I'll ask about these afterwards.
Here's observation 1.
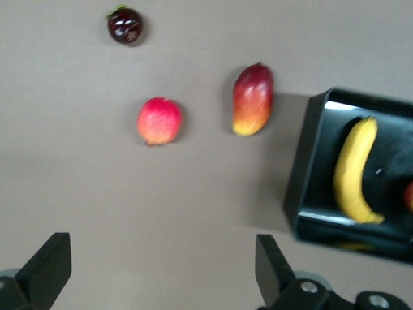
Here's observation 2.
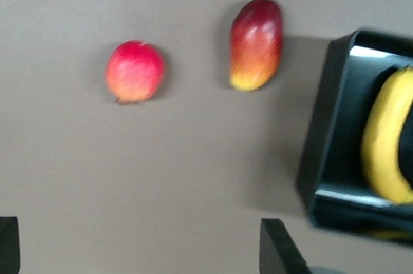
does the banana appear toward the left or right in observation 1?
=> Right.
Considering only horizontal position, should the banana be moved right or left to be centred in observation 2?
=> Left.
